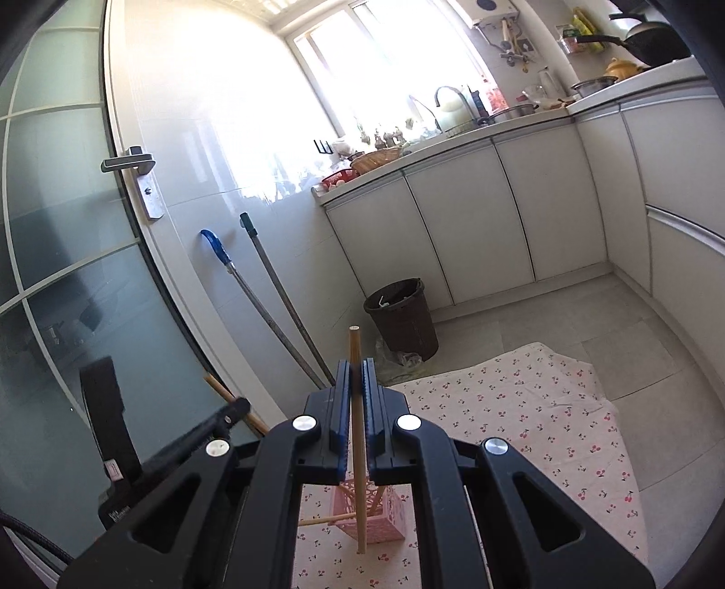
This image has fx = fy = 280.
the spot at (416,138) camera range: 58 inches
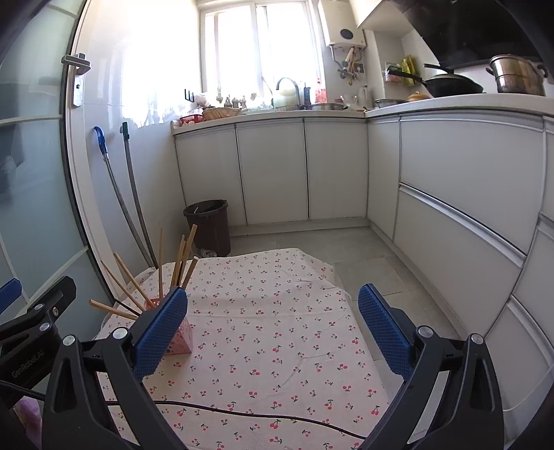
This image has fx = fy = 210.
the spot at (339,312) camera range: 17 inches
